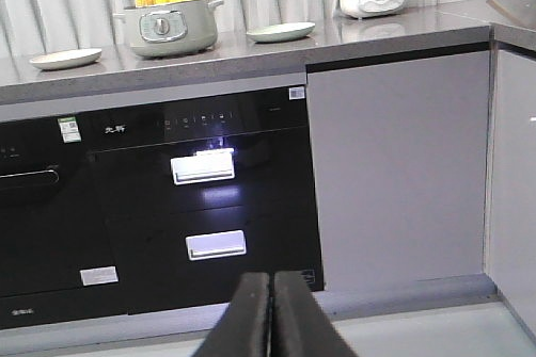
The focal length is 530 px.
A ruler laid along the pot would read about 0.24 m.
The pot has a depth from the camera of 1.36 m.
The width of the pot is 0.13 m.
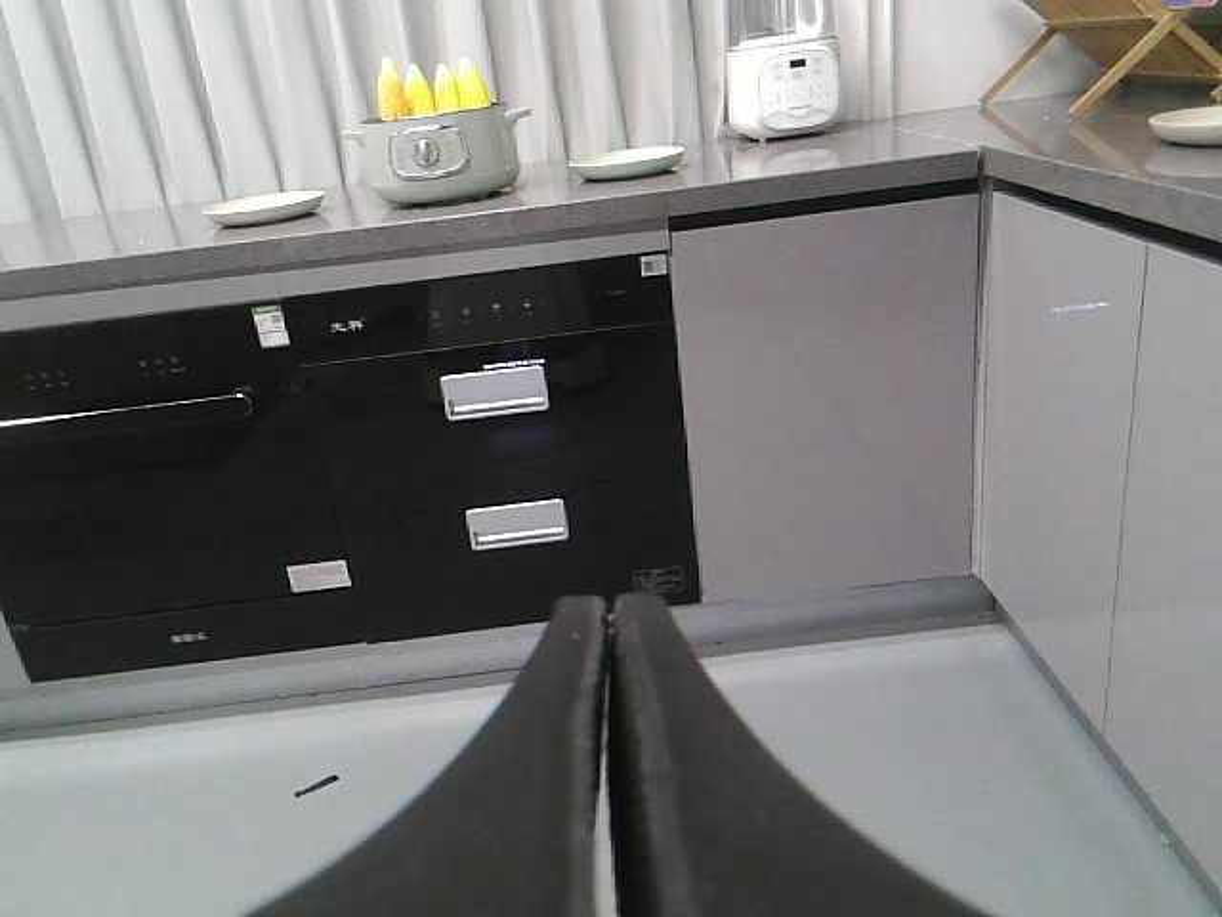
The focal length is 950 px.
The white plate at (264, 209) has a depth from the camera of 1.51 m.
